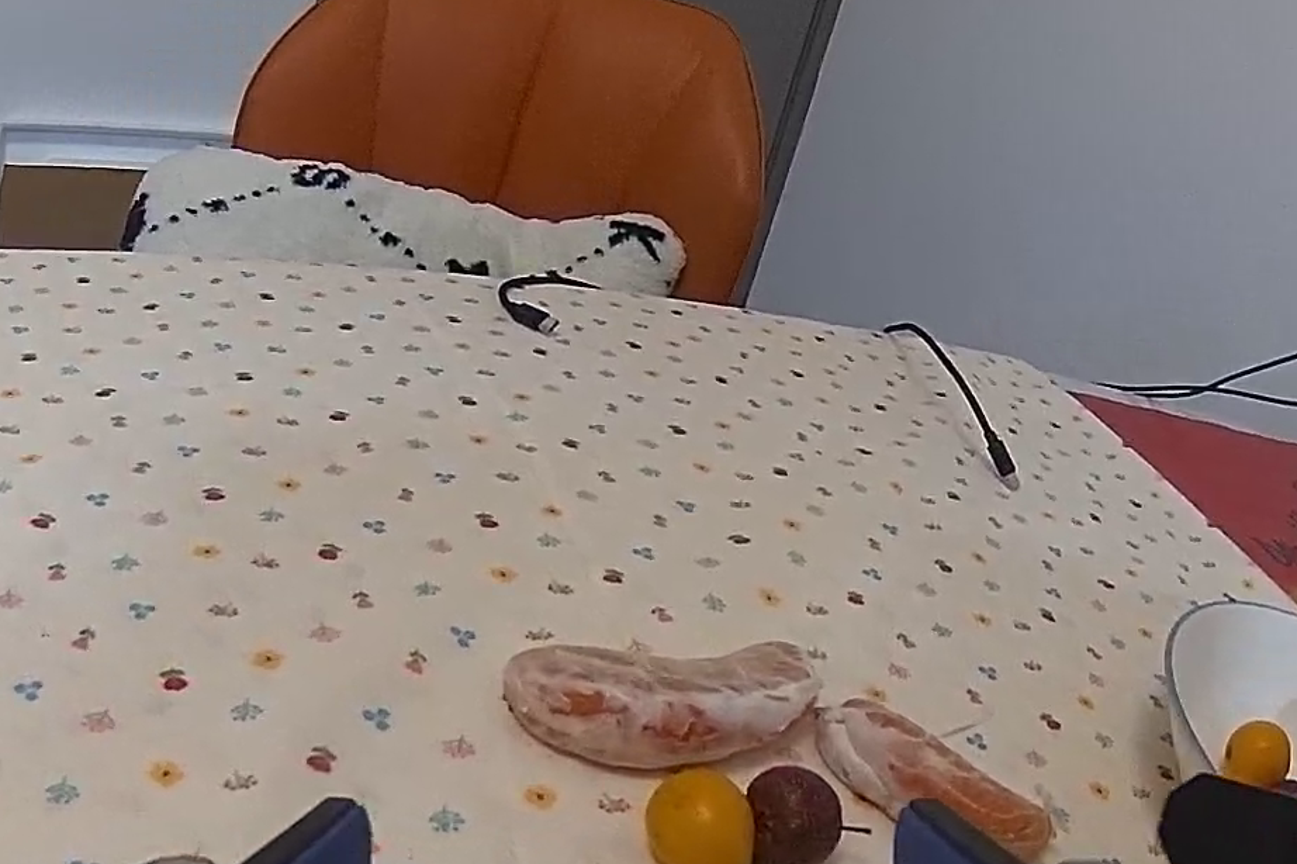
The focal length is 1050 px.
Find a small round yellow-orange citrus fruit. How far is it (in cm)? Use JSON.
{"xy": [701, 825], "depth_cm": 22.5}
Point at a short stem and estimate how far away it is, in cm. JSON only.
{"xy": [857, 829], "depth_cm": 25.6}
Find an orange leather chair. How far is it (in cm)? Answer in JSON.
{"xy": [511, 107], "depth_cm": 90.0}
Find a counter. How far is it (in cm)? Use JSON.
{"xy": [89, 543], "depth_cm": 27.3}
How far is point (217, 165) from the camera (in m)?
0.794
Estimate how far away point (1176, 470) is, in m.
0.597
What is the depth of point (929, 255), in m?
1.480
